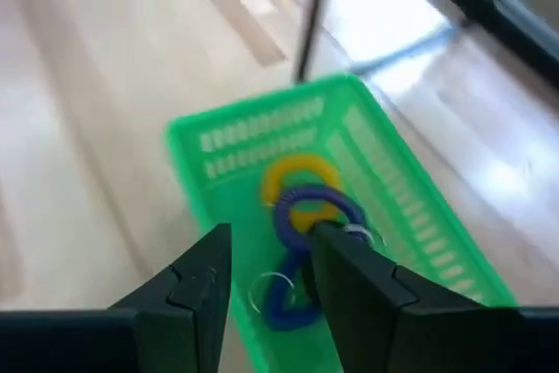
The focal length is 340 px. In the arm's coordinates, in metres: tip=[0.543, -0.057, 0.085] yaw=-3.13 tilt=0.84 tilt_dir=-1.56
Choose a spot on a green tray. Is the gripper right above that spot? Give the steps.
Green tray: pixel (227, 134)
Where the gripper would land: (265, 292)
Offset right in the picture ≈ -0.021 m
Offset up in the picture ≈ 0.078 m
Picture right, in the arm's axes = (cos(yaw), sin(yaw)) = (cos(-3.13), sin(-3.13)) = (-1.000, -0.012)
Picture up, in the arm's axes = (-sin(yaw), cos(yaw)) = (0.012, -1.000)
Move = offset right × picture right + offset up × picture up = -0.021 × (-1.000, -0.012) + 0.078 × (0.012, -1.000) = (0.022, -0.078) m
Target = tip + move = (0.543, -0.057) + (0.022, -0.078) = (0.565, -0.135) m
Distance to move = √(0.022² + (-0.078)²) = 0.081 m
Lined up (within 0.02 m)? 0.081 ≥ 0.02, so no
